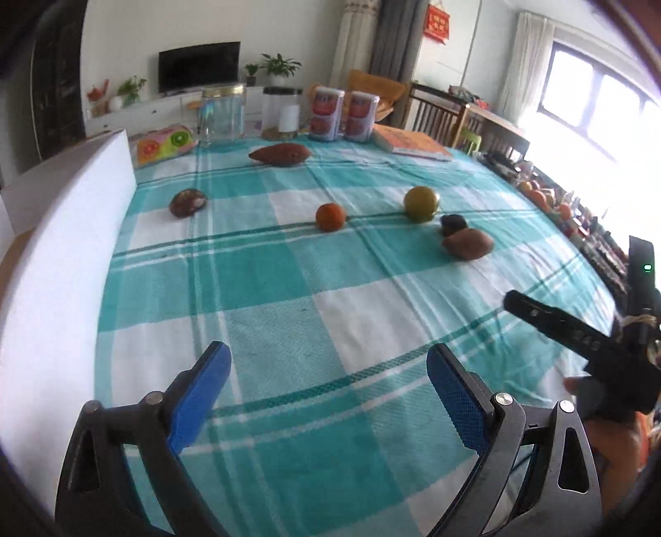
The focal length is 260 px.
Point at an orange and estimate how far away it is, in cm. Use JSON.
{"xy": [331, 217], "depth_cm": 26.8}
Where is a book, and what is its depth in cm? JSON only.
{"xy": [393, 140], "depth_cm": 52.6}
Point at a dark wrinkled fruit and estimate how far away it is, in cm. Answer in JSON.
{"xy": [189, 200], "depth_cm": 25.9}
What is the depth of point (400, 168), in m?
0.46
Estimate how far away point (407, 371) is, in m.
0.17
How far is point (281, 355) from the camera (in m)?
0.17
